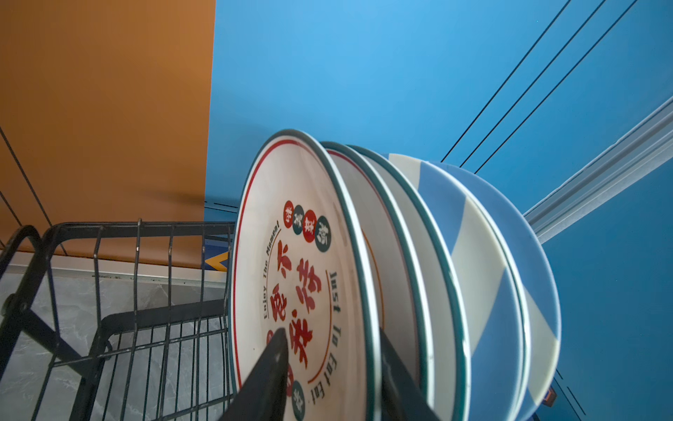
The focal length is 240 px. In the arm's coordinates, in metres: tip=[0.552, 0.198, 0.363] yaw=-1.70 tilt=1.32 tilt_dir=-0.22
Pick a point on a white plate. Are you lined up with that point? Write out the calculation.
White plate: at (393, 260)
Going straight down, the gripper lands at: (326, 339)
Error right in the picture ~ 0.019 m
Error up in the picture ~ 0.021 m
Picture right, in the arm's axes = (cos(yaw), sin(yaw)) = (cos(-1.70), sin(-1.70)) = (-0.129, -0.992)
Picture up, in the arm's axes = (-sin(yaw), cos(yaw)) = (0.992, -0.129)
Move = error right * picture right + error up * picture up = 0.019 * (-0.129, -0.992) + 0.021 * (0.992, -0.129) = (0.018, -0.022) m
New position = tip + move = (0.552, 0.198) + (0.018, -0.022) = (0.570, 0.176) m
Distance to move = sqrt(0.018**2 + (-0.022)**2) = 0.028 m
Lined up (within 0.02 m)? 0.028 >= 0.02, so no
